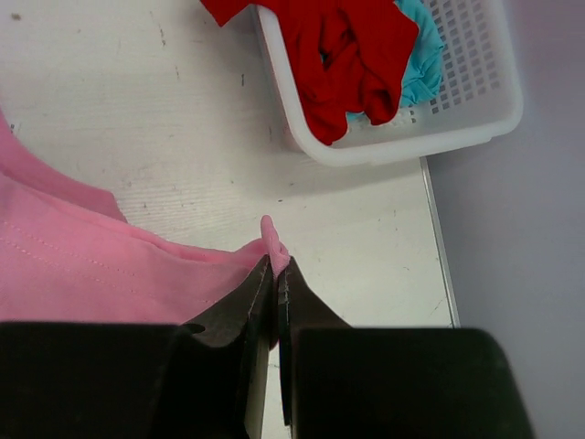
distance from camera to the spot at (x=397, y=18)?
39.0 centimetres.
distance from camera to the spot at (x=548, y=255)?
37.3 centimetres.
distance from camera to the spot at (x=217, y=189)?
34.0 centimetres.
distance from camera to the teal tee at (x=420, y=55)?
40.6 centimetres.
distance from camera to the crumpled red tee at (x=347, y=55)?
35.6 centimetres.
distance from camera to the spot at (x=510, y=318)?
42.3 centimetres.
